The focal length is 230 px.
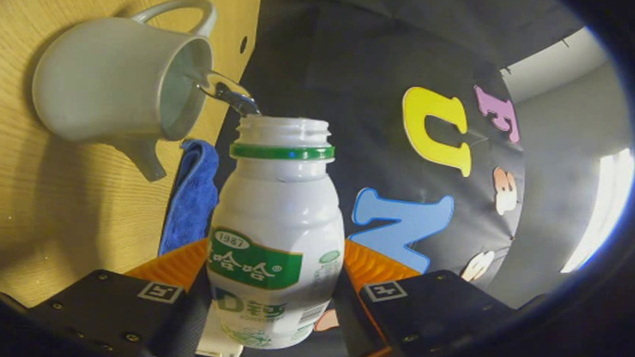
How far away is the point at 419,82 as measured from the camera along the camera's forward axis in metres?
0.632

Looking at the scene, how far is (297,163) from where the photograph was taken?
8.4 cm

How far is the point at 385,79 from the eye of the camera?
0.617 m

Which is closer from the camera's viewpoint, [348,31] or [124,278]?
[124,278]

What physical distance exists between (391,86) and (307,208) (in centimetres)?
67.6

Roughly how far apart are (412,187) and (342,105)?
0.338 m

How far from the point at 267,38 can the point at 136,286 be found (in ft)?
2.412

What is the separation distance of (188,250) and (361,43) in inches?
29.35

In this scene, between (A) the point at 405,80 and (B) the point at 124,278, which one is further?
(A) the point at 405,80

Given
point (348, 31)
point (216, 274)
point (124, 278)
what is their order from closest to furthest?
point (124, 278) → point (216, 274) → point (348, 31)

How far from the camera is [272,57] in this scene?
1.888ft

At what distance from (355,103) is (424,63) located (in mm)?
346

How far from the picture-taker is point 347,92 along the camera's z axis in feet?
1.986

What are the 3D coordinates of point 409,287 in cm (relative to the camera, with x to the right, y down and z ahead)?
(4.5, 5.3, 8.0)

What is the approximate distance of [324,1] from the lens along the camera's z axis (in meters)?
0.517

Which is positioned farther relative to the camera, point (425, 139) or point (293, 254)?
point (425, 139)

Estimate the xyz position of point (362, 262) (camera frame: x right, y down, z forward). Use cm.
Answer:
(2.7, 5.1, 11.4)

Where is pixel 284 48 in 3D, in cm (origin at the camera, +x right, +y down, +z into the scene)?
(-7.2, -44.0, 57.1)

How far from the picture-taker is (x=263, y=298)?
0.083m

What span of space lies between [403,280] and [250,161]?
0.091 m

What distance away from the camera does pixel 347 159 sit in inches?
24.19

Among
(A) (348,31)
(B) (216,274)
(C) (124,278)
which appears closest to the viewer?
(C) (124,278)

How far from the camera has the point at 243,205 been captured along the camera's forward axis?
8.2 cm
